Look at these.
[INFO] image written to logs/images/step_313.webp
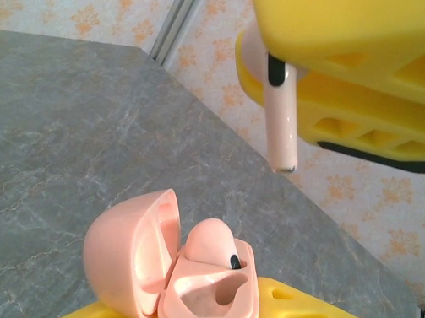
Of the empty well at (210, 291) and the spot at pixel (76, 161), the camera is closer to the empty well at (210, 291).
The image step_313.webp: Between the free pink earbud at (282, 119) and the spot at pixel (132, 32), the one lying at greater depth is the spot at pixel (132, 32).
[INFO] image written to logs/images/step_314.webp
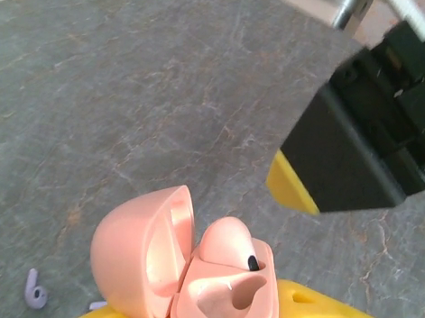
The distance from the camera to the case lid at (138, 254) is 6.2 centimeters.
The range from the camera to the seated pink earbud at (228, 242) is 8.0 centimeters.
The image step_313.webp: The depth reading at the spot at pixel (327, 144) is 9.7 centimeters.
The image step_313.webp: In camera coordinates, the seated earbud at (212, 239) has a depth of 8.1 centimeters.
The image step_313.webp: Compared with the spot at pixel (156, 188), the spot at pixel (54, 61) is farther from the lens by 10.0 centimeters.
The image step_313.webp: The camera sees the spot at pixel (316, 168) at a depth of 63.7 centimeters.
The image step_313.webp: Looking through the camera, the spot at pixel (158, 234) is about 7.5 centimeters away.
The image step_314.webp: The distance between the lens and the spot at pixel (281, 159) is 16.8 centimeters.
